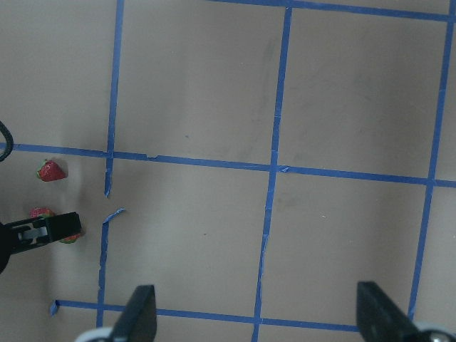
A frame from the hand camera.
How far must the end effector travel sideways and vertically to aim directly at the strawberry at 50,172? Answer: left 268 mm and up 25 mm
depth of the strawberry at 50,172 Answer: 467 mm
